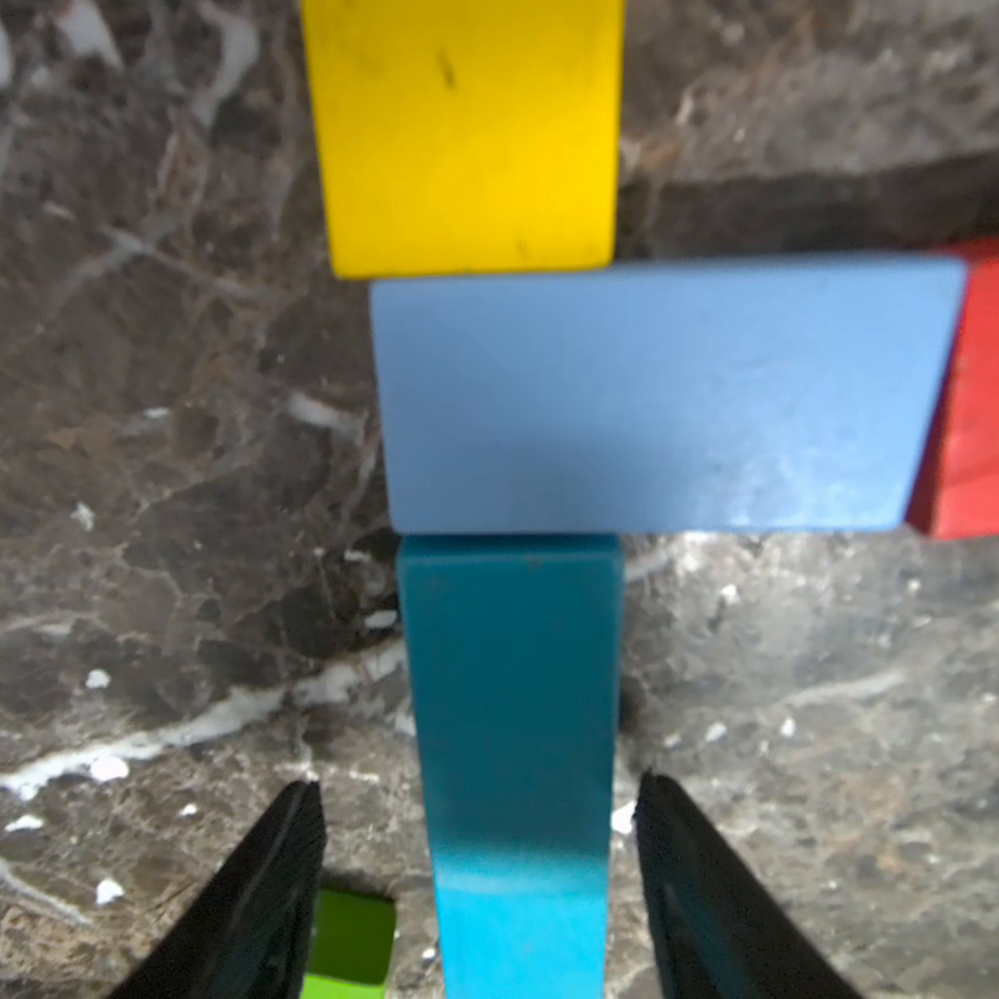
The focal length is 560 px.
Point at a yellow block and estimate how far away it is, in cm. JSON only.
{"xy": [464, 95], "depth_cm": 5.2}
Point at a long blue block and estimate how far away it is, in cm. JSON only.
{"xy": [637, 397], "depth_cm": 6.0}
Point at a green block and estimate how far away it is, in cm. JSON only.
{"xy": [354, 924], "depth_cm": 11.0}
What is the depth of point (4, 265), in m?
0.075
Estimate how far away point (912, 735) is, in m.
0.091
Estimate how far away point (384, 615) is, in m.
0.090
